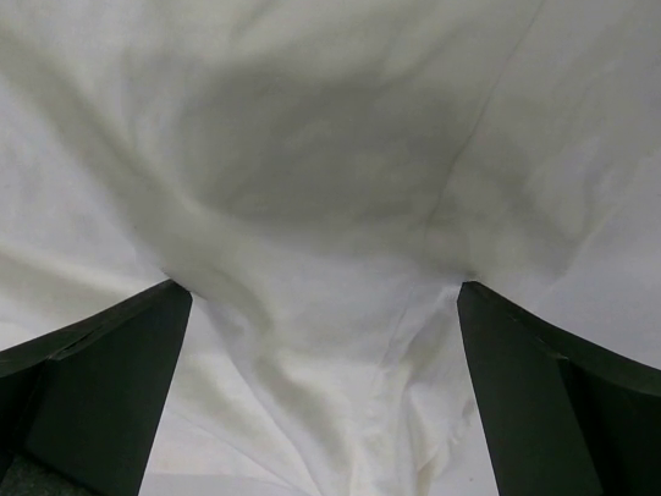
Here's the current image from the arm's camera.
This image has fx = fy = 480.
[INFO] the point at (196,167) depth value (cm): 13.2
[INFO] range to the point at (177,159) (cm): 13.0
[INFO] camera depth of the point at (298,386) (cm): 18.6
